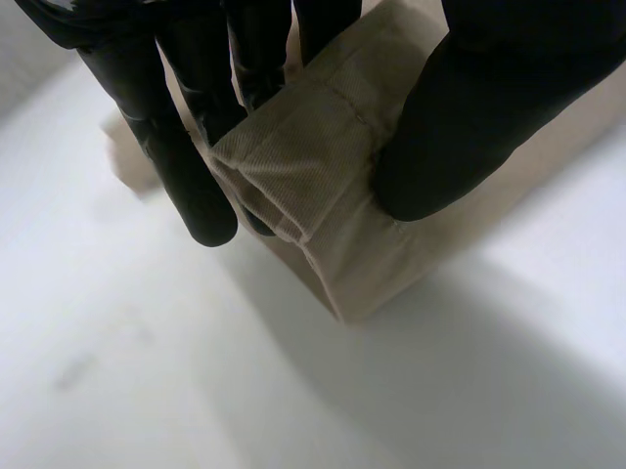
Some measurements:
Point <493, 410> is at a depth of 24.2 centimetres.
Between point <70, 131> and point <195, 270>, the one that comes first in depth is point <195, 270>.
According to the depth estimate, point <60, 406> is 32.2 centimetres from the camera.
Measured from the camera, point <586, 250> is 27.2 centimetres away.
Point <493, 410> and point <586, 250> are 13.3 centimetres apart.
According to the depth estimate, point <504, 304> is 26.9 centimetres from the camera.
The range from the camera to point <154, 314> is 34.4 centimetres.
